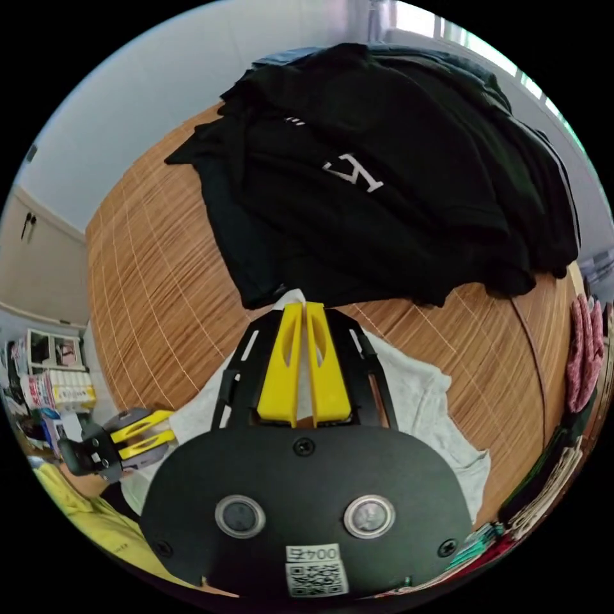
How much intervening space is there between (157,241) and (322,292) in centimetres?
34.1

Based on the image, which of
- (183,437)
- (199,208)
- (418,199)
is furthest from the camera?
(199,208)

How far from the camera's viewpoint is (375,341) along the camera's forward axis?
0.623ft

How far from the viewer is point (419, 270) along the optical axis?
0.17m

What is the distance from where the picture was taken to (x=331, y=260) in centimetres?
18.8

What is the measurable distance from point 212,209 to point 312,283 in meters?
0.20

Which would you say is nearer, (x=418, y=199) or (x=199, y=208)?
(x=418, y=199)

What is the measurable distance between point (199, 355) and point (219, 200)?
231mm

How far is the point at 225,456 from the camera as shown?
4.0 centimetres

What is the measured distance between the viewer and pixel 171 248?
24.9cm

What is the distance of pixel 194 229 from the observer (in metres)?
0.25

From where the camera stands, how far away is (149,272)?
0.800 ft

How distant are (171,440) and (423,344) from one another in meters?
0.39

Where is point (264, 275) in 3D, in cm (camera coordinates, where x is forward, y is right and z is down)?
(19.5, -5.0, -4.1)

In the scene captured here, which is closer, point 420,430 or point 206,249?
point 420,430

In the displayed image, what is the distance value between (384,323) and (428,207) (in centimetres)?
14.3

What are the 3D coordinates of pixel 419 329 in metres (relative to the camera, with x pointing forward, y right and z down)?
(0.202, 0.143, 0.021)

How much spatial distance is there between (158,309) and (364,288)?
0.31m

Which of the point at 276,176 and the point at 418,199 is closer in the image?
the point at 418,199

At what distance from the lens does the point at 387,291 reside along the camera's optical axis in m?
0.20

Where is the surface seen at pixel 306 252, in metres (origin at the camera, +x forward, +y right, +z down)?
(0.190, -0.002, -0.067)

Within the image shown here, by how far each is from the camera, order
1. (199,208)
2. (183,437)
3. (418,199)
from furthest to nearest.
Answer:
(199,208) → (183,437) → (418,199)

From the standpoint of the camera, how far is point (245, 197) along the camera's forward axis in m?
0.21
